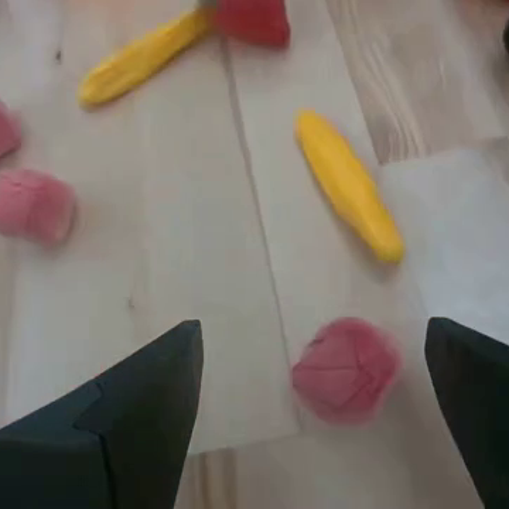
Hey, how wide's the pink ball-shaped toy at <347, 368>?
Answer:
Looks like 2.3 centimetres.
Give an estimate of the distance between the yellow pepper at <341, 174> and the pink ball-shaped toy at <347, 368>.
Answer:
Looks like 6.6 centimetres.
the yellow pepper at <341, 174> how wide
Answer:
I'd say 1.5 centimetres.
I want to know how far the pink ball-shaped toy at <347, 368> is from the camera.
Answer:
11.5 centimetres from the camera.
